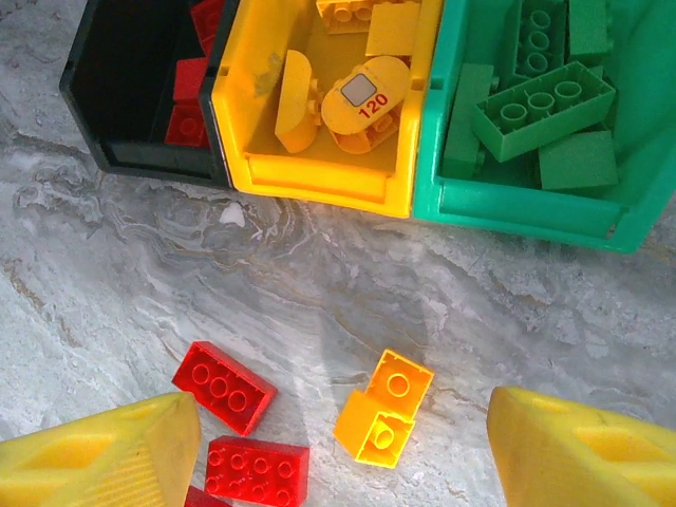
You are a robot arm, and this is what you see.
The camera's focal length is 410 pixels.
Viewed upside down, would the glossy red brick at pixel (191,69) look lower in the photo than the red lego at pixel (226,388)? Yes
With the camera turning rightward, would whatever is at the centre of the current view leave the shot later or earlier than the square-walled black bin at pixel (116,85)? Later
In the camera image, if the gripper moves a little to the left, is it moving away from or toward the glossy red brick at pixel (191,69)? Toward
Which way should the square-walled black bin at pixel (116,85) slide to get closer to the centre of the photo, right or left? Right
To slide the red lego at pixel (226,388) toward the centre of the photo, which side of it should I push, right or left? Left
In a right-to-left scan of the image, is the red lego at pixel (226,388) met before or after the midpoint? After
